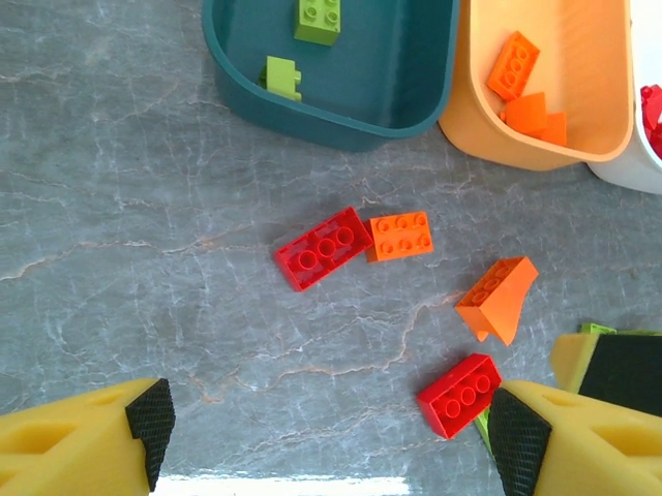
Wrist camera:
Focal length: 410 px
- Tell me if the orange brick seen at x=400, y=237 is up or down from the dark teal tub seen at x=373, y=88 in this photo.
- Down
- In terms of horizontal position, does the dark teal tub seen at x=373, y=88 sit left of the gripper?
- No
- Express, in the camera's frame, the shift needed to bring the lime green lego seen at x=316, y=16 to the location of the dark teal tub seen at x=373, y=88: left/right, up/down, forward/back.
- Right: 4.6 centimetres, then down: 3.9 centimetres, then forward: 3.4 centimetres
